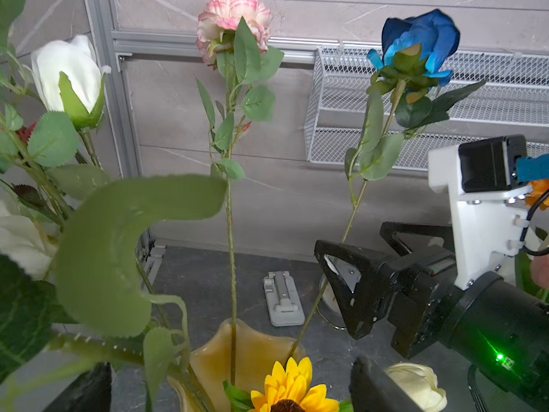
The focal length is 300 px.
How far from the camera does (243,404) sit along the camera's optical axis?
222mm

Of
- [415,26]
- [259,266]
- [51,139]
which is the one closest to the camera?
[51,139]

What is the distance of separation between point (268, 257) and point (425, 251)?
1.606 ft

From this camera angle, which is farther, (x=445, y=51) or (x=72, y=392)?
(x=445, y=51)

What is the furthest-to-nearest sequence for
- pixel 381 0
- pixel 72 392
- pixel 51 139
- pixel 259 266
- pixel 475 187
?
pixel 259 266 → pixel 381 0 → pixel 475 187 → pixel 51 139 → pixel 72 392

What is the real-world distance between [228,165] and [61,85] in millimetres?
153

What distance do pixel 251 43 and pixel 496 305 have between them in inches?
10.43

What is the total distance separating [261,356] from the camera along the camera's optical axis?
315mm

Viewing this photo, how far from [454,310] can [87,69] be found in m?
0.30

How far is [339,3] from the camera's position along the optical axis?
1.553 feet

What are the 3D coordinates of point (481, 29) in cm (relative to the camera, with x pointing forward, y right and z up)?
(50.0, 29.9, 24.4)

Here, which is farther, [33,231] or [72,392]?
[33,231]

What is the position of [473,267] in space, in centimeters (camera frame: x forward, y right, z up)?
(21.9, 12.7, -3.8)

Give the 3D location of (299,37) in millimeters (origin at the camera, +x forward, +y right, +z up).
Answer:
(497, 35, 252)

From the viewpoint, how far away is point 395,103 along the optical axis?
0.27 metres

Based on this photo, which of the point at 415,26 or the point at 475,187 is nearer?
the point at 475,187

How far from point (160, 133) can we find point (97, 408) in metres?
0.57

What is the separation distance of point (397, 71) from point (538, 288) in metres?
0.28

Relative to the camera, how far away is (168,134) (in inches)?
22.90

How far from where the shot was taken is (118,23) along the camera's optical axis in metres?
0.47

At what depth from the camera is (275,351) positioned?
31.3cm

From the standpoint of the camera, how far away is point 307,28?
0.49 metres

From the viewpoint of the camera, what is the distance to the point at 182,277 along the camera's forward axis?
63.2cm
